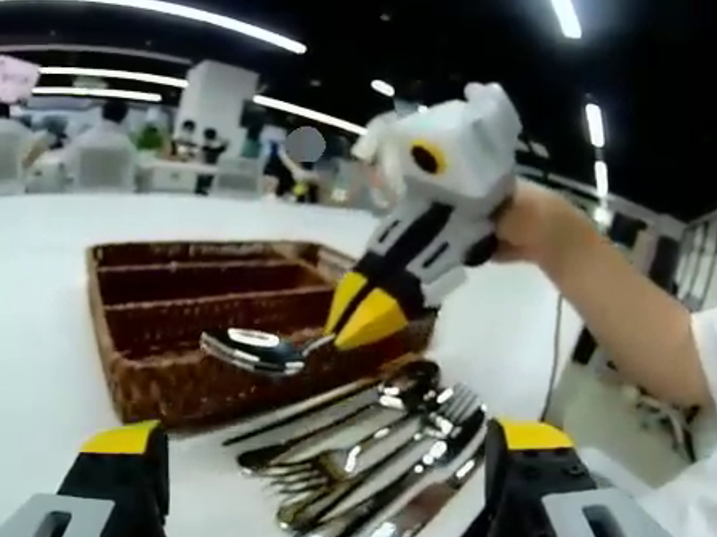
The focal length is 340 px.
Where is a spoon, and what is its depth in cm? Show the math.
Pixel: (244, 348)
Edge pixels: (202, 349), (309, 355)
Size in the image = √((309 - 202)² + (355 - 349)²) = 107 px
True size ≈ 6.3 cm
Depth = focal length × true size / size in the image = 340 × 6.3 / 107 = 20.0 cm
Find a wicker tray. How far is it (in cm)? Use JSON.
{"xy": [156, 292], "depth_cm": 31.7}
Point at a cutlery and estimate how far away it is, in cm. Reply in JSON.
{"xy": [401, 528], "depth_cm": 14.7}
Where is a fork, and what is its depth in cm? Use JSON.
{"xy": [448, 423], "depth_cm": 24.3}
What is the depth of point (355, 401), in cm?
25.7
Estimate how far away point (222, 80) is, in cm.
337.0
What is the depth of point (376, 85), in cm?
373.7
